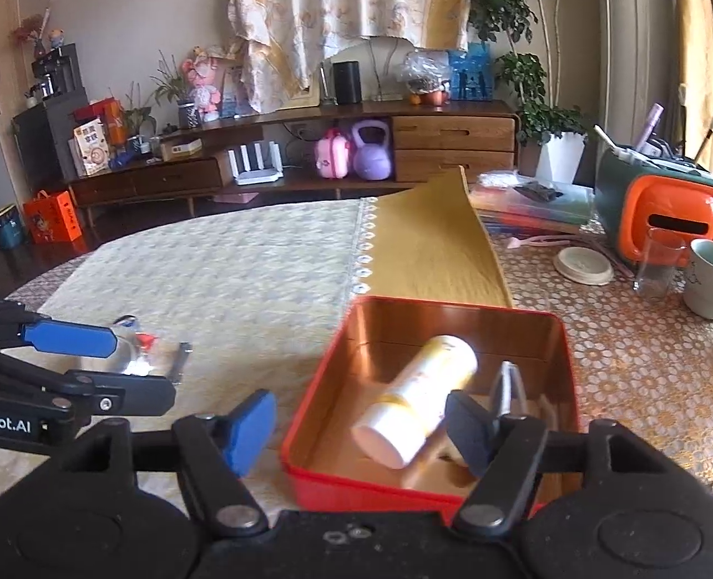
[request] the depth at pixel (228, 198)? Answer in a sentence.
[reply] The camera is 206 cm from pixel (228, 198).
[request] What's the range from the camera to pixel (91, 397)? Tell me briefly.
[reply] Approximately 13 cm.
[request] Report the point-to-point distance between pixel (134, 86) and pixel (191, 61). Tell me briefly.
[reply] About 49 cm apart.
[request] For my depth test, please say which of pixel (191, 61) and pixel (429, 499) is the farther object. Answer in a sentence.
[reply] The more distant is pixel (191, 61).
